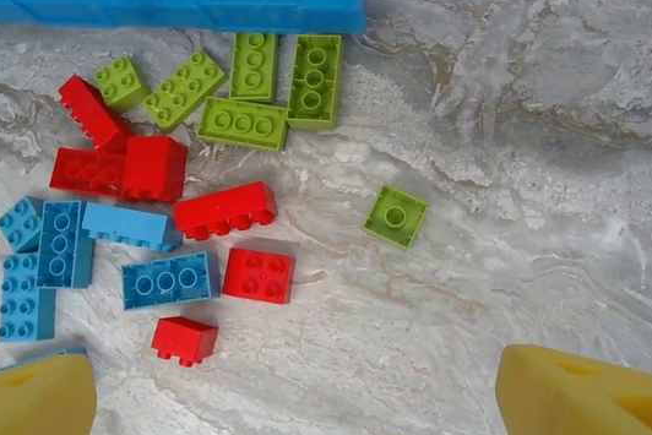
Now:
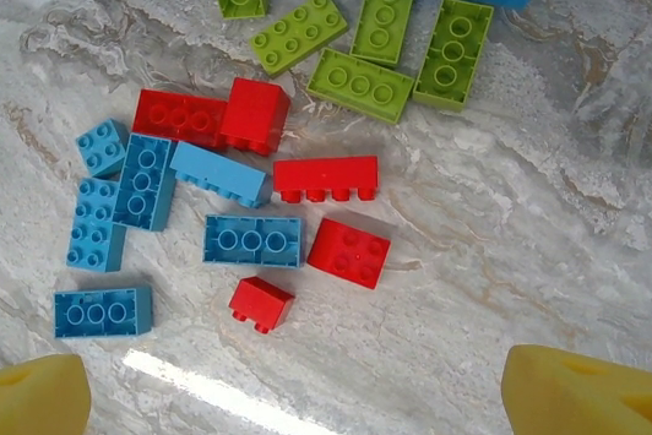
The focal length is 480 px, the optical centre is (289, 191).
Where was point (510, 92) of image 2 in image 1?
[374, 104]
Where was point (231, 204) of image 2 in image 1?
[147, 252]
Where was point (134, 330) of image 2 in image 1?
hidden
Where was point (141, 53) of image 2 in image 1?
[51, 133]
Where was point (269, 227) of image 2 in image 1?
[179, 265]
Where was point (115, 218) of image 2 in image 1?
[39, 283]
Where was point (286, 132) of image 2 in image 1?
[187, 178]
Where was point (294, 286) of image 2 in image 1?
[216, 317]
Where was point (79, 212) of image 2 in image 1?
[5, 288]
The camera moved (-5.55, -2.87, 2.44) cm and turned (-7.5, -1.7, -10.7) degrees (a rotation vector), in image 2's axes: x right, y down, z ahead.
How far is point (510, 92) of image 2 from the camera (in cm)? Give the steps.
In image 1: (374, 104)
Lens distortion: small
Without the rotation = (374, 104) rotated by (7.5, 1.7, 10.7) degrees = (413, 56)
Shift in x = 413 - 510 = -97 px
Pixels from centre = 413 - 289 = 124 px
Depth = (focal length · move right - pixels from centre · move ahead) / shift = (480 · (-5.55) - 124 · 2.44) / (-97) = (-2664 - 302.56) / (-97) = -2966.56 / (-97) = 30.6 cm
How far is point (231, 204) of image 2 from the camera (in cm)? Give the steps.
In image 1: (147, 252)
Lens distortion: small
Without the rotation = (147, 252) rotated by (7.5, 1.7, 10.7) degrees = (160, 163)
Shift in x = 160 - 231 = -71 px
Pixels from centre = 160 - 289 = -129 px
Depth = (focal length · move right - pixels from centre · move ahead) / shift = (480 · (-5.55) - (-129) · 2.44) / (-71) = (-2664 - (-314.76)) / (-71) = -2349.24 / (-71) = 33.1 cm
